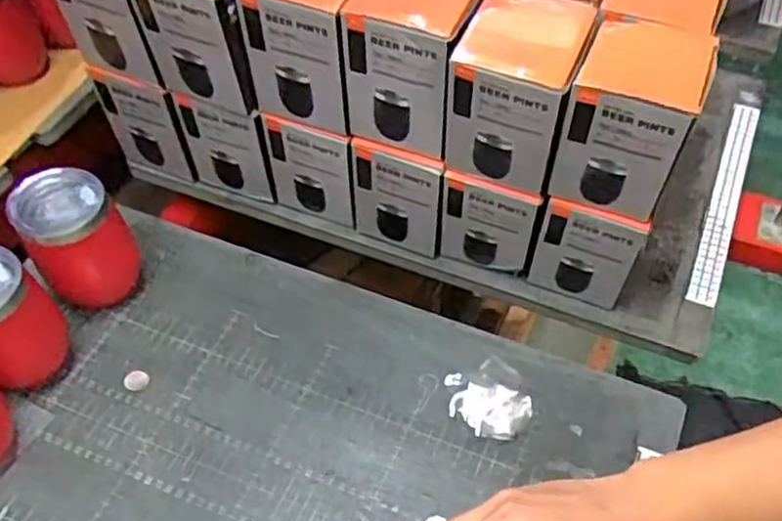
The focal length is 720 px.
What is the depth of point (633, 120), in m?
0.531
